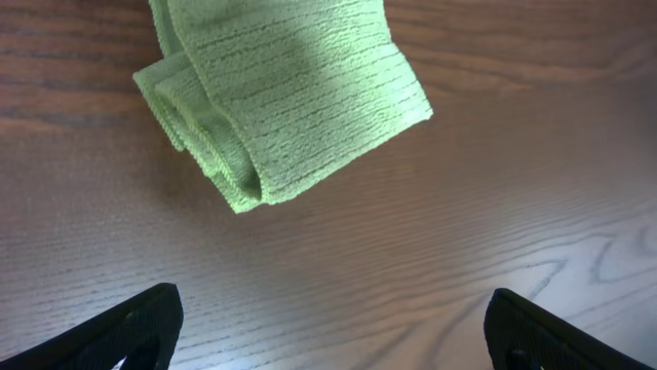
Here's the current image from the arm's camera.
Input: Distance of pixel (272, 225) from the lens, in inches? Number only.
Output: 9
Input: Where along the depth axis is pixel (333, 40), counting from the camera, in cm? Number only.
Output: 20
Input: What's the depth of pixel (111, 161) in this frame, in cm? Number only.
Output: 18
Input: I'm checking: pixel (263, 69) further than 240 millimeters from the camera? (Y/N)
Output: N.
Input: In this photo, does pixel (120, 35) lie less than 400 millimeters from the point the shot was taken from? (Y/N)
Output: Y.
